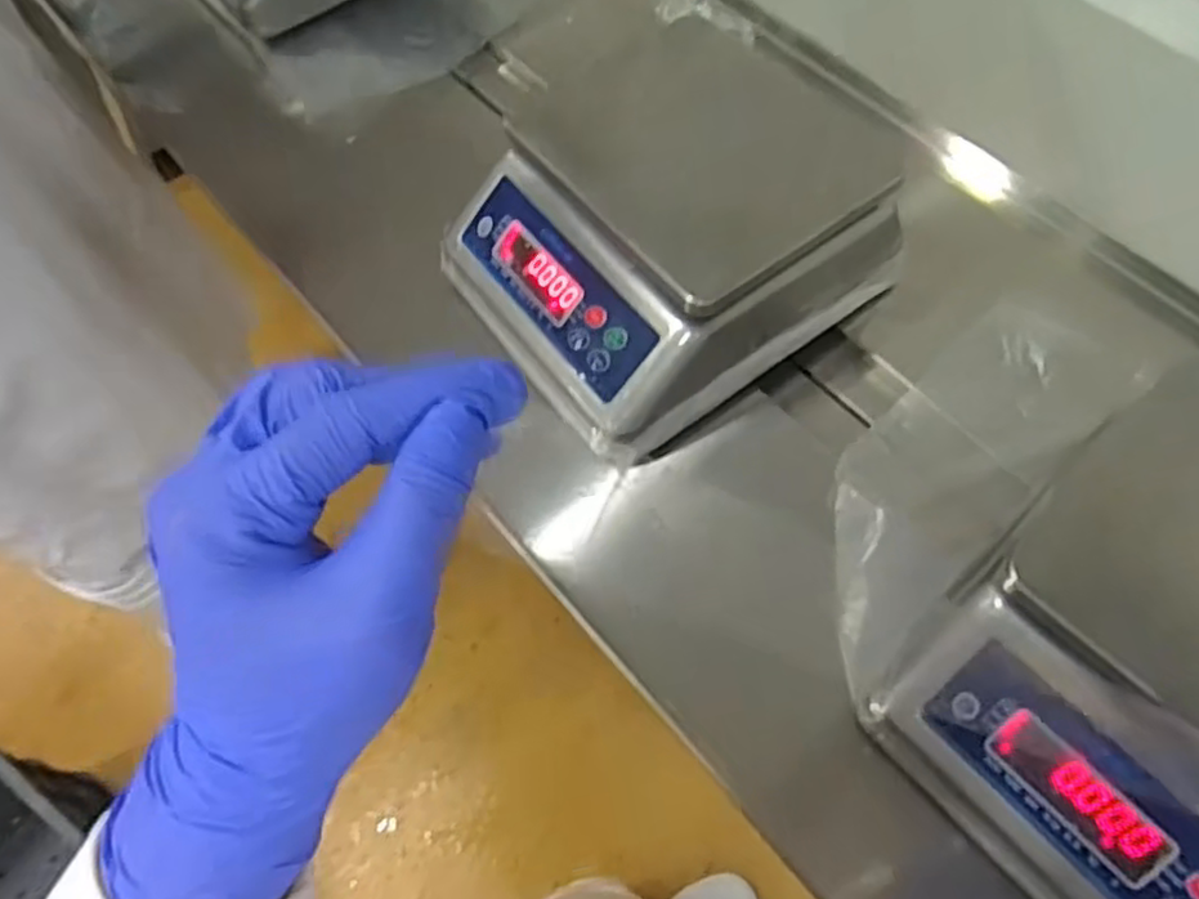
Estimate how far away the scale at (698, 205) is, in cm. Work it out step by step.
Opposite edges: (509, 355), (854, 114)
Physical size ≈ 30.4 cm
Size in the image = √((854 - 509)² + (355 - 114)²) = 421 px
Focal length ≈ 860 px
Distance = focal length × physical size / size in the image = 860 × 30.4 / 421 = 62.1 cm
